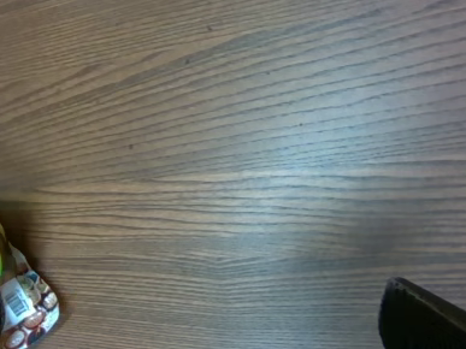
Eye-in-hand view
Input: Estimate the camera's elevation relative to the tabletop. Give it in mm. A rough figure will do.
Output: 333 mm
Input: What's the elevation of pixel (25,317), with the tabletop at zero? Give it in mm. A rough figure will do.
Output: 27 mm
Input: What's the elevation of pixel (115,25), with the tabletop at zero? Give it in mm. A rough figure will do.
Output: 0 mm
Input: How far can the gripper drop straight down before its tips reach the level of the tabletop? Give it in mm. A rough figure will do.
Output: 242 mm
